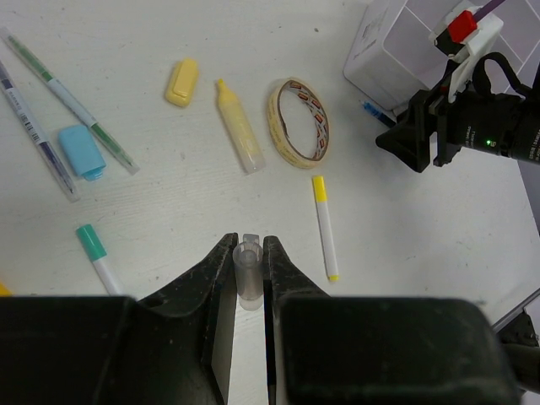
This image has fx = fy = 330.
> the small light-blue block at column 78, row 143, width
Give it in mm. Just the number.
24
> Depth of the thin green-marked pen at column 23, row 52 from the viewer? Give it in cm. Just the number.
27.2
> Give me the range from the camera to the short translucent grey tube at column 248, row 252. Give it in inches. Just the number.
5.0
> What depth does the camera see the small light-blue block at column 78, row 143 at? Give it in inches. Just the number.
10.7
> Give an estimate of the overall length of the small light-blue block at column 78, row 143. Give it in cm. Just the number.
4.7
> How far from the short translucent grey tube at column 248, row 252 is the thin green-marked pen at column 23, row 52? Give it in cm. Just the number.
28.3
